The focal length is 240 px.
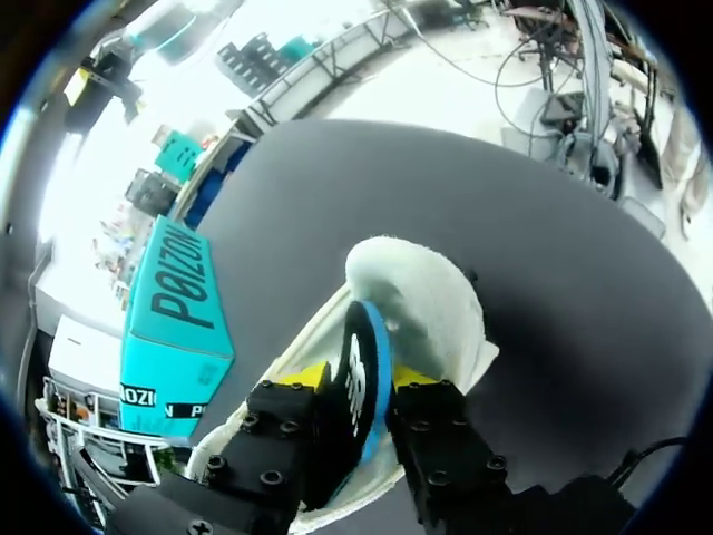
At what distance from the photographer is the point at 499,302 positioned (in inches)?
5.80

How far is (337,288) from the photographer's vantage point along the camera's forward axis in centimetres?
23.2

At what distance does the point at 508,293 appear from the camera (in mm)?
145

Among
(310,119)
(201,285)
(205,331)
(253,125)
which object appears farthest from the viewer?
(253,125)

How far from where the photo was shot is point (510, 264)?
0.151 m

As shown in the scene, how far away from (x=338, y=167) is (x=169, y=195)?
250.6 cm

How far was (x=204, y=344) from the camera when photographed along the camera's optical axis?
25.4cm

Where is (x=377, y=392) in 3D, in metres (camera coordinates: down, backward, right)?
(0.047, -0.083, 0.008)

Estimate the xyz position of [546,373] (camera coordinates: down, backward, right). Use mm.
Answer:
(68, -109, 127)

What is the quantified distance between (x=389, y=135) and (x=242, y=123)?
221.5 centimetres

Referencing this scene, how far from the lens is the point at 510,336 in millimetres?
134

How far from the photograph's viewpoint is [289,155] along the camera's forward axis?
1.430 ft

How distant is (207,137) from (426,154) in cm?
280.0

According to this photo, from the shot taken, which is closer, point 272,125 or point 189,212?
point 189,212

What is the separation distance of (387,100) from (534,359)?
2.319 metres

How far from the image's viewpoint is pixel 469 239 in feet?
0.580

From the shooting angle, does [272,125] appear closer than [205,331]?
No
